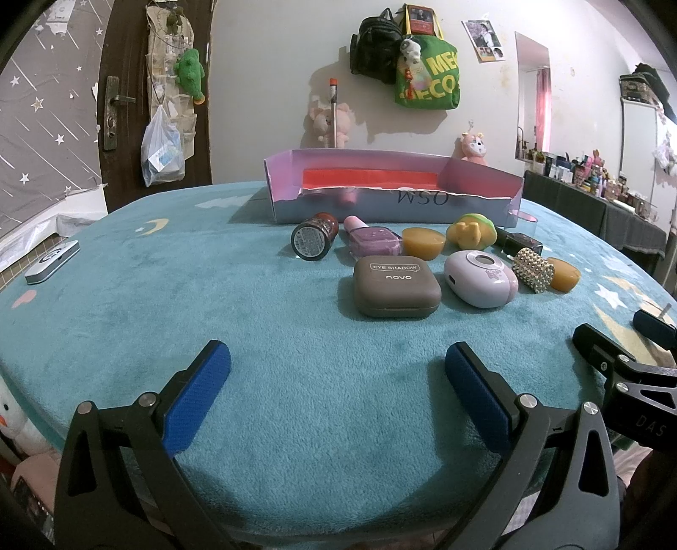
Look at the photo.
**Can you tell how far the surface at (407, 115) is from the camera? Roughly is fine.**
~1127 millimetres

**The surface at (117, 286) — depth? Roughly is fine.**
~157 millimetres

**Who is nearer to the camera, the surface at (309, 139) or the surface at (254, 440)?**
The surface at (254, 440)

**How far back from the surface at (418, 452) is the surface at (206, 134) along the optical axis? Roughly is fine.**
~1071 millimetres

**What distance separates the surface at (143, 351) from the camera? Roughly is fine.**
~106 millimetres

